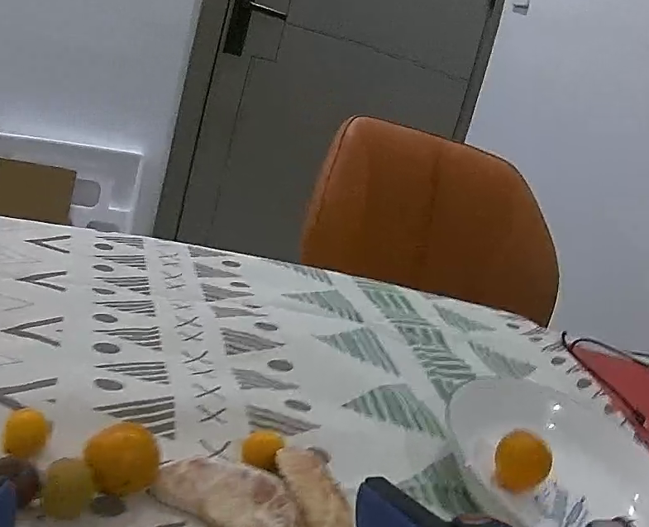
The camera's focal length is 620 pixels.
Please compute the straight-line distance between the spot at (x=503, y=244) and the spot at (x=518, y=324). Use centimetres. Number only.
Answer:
31.8
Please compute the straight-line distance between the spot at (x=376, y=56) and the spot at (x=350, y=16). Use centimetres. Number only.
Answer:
14.4
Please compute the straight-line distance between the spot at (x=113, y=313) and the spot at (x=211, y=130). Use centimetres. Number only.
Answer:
138.2
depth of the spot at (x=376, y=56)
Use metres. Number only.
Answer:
1.781
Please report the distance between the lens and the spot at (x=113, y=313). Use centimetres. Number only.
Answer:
43.7
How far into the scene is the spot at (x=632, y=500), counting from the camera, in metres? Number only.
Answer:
0.397
